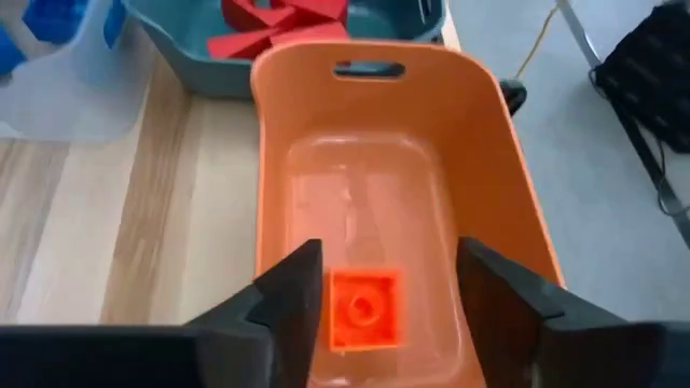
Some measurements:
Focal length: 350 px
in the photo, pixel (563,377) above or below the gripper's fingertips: Below.
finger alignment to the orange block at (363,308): Left: 0 cm, down: 6 cm.
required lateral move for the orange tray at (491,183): Right.
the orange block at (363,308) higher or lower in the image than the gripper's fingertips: Lower.
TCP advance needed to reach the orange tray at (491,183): 10 cm.
